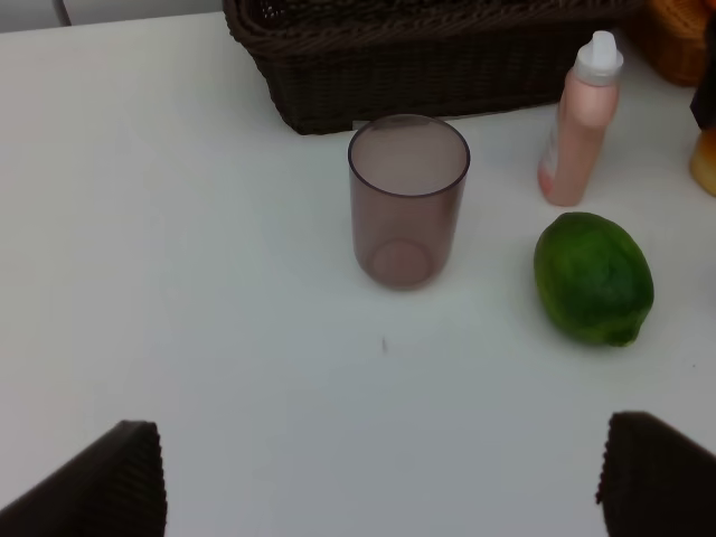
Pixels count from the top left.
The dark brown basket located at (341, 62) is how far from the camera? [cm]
Approx. 49.7 centimeters
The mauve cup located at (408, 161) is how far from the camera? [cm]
Approx. 43.6 centimeters
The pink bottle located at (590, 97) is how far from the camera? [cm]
Approx. 43.7 centimeters
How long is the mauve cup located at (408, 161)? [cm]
Approx. 11.4 centimeters
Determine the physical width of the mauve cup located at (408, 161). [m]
Approx. 0.066 meters
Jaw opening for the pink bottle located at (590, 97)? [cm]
Approx. 3.5 centimeters
